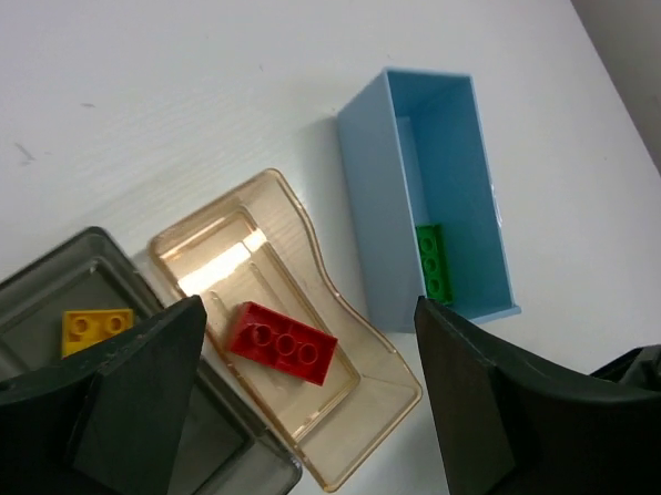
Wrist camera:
How much farther than the spot at pixel (292, 217) is the spot at pixel (420, 50) from the camera?
A. 223 mm
B. 137 mm
B
Quick one: the spot at pixel (552, 395) or the spot at pixel (229, 229), which is farther out from the camera?
A. the spot at pixel (552, 395)
B. the spot at pixel (229, 229)
B
How far is the spot at pixel (292, 217) away from the spot at pixel (552, 395)?
A. 706 mm
B. 370 mm
C. 194 mm
C
Could you estimate how far the spot at pixel (58, 134) is from the camera?
A. 394 mm
B. 250 mm
B
The spot at pixel (16, 30) closer than 100 mm to the lens?
A. No
B. Yes
A
How far apart are the spot at pixel (48, 40) and the spot at pixel (229, 229) in real space, point to point?
A. 509 mm
B. 83 mm
C. 152 mm
D. 278 mm
C
What distance separates the spot at pixel (420, 50) from the spot at pixel (58, 134)?
A. 2229 mm
B. 1132 mm
C. 575 mm
D. 292 mm
D
